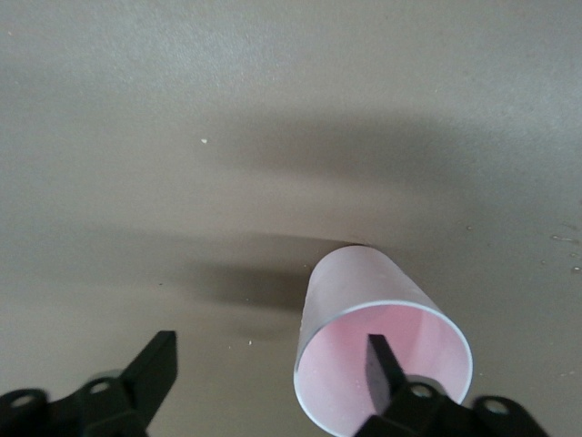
Work out how far the spot at column 476, row 335 is from the camera's viewpoint. Use metres. Tell me briefly.
Answer:
Looks like 0.243 m.
The spot at column 462, row 142 and the spot at column 313, row 313: distance in metres? Tell me briefly.
Answer:
Around 0.130 m.
Depth estimate for the spot at column 200, row 309, please. Use metres. Tell me briefly.
Answer:
0.236 m from the camera.
Find the real distance, not the image one, between the spot at column 476, row 335 and the spot at column 343, row 112. Use metres. Tell me briefly.
Answer:
Close to 0.178 m.
